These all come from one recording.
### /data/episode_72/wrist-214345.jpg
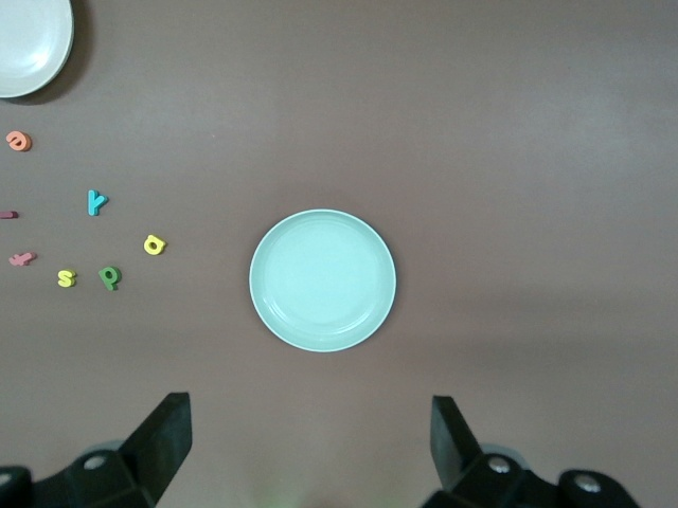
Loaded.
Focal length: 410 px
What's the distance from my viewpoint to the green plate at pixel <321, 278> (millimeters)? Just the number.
573
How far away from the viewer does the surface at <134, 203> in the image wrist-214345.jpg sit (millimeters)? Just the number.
569
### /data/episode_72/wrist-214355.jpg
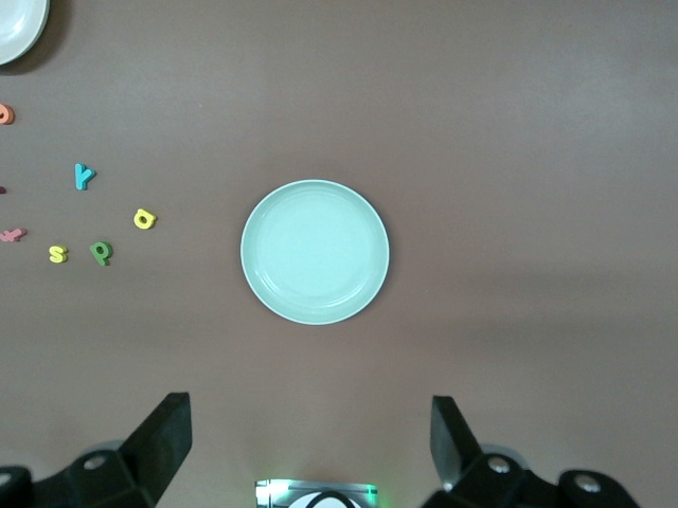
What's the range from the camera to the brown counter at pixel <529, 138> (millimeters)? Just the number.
527
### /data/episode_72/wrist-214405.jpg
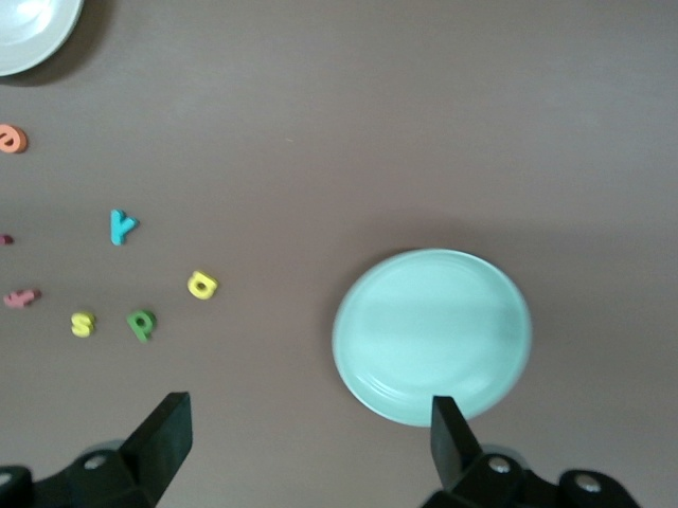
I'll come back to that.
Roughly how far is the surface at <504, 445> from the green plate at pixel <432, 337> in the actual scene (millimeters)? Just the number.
170
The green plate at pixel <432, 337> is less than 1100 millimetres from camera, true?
yes
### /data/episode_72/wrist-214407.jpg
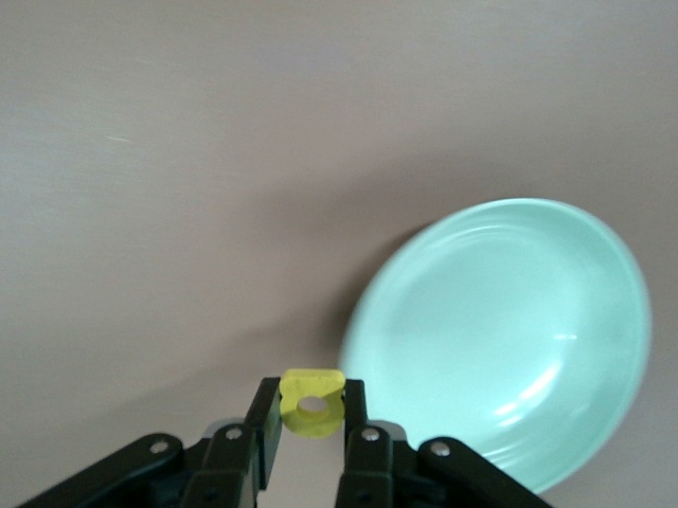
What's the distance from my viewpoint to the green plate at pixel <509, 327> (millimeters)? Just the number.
260
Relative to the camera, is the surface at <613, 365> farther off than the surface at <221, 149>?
yes
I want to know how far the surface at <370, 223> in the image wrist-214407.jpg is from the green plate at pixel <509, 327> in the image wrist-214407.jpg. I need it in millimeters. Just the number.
113
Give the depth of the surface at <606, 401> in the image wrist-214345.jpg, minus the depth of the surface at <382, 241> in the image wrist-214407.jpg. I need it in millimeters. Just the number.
358
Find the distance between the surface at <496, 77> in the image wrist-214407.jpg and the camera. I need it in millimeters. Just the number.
234
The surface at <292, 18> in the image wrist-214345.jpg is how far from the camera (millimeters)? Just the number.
521
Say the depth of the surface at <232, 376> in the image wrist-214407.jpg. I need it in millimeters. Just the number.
236
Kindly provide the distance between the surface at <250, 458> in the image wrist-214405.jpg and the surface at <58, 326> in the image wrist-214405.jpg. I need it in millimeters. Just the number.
264
